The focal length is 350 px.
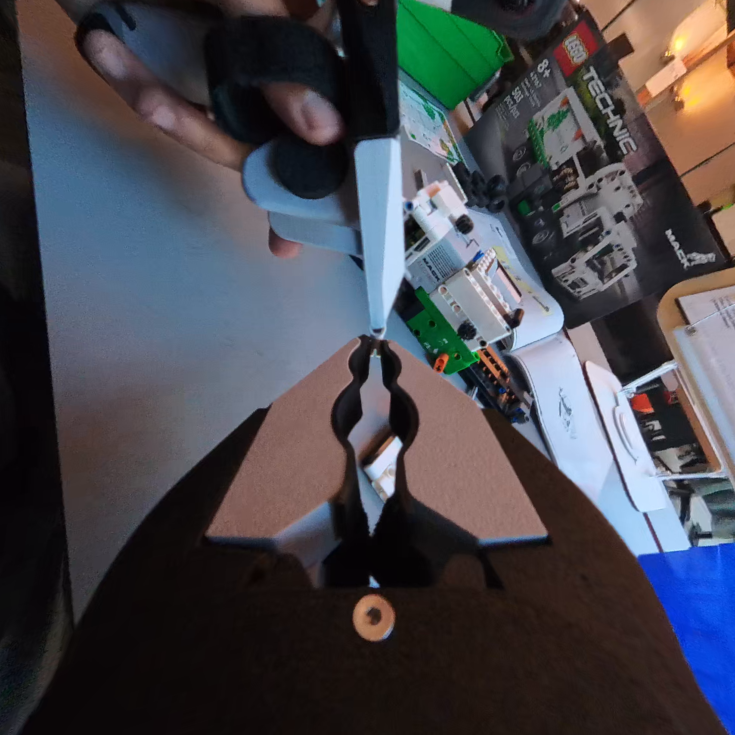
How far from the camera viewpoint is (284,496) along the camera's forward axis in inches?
2.81

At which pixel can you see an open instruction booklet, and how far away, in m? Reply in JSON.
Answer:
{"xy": [556, 403], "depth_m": 0.387}

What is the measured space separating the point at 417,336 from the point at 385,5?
0.623ft

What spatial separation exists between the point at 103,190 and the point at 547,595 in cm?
22.0

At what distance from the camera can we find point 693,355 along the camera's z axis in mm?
407

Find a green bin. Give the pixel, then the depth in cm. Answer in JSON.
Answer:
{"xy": [445, 54], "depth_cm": 47.7}

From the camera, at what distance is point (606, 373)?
0.58 metres

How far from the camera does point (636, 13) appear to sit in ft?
15.72

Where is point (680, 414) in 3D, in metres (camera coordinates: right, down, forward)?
(1.397, 0.219, 1.482)

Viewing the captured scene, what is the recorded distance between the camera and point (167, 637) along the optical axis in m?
0.05

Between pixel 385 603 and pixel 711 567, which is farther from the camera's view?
pixel 711 567

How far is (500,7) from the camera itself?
0.16 metres

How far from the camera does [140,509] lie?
12.8 centimetres

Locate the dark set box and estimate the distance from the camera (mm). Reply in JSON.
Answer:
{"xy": [593, 180], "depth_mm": 473}

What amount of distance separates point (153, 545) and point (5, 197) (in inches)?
6.30

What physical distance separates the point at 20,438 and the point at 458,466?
0.14m

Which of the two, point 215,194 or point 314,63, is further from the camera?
point 215,194

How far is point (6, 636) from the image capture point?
9.8 cm

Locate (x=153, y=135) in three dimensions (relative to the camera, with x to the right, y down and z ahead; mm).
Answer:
(-114, -122, 195)

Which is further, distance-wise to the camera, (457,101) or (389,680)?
(457,101)
